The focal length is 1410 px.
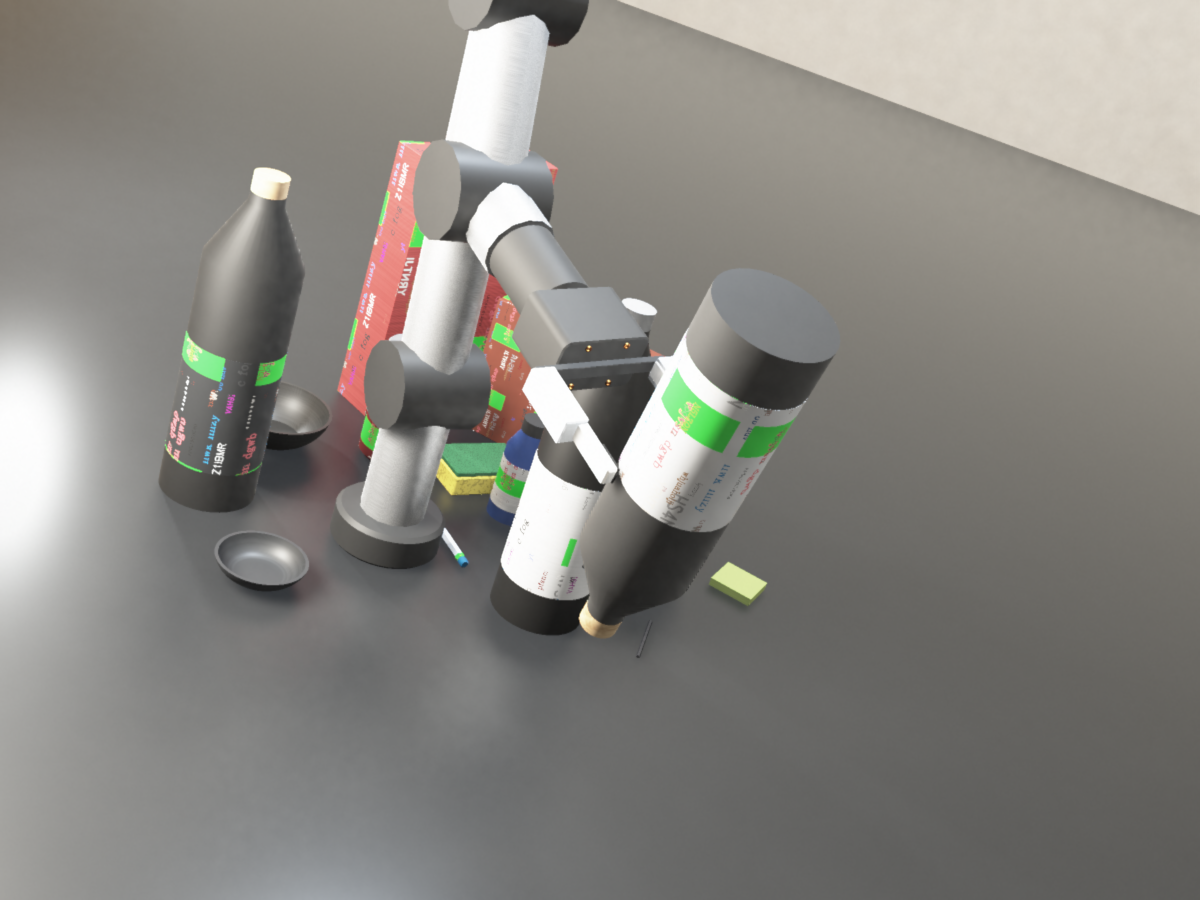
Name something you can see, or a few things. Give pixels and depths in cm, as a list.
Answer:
- sponge (470, 467): 144.0 cm
- tile (738, 584): 144.0 cm

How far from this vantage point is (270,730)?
1051 millimetres

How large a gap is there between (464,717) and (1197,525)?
1304mm

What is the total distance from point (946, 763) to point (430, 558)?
51.1 cm

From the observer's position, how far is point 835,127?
3755 millimetres

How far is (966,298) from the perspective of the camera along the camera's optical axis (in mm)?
2679

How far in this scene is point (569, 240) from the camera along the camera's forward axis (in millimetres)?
2259

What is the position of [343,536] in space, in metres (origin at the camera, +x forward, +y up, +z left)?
(1.282, -0.079, 0.234)

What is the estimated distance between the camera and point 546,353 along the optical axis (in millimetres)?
1014

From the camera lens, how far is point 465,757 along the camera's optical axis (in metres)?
1.09

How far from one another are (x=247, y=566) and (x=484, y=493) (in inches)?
12.16

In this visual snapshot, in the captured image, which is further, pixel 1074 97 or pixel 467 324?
pixel 1074 97

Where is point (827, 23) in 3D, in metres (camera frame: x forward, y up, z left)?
(4.359, 1.322, -0.705)

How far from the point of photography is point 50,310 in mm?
1520

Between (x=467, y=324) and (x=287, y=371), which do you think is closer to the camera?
(x=467, y=324)

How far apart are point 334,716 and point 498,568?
25.2cm

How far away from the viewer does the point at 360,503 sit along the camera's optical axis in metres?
1.30
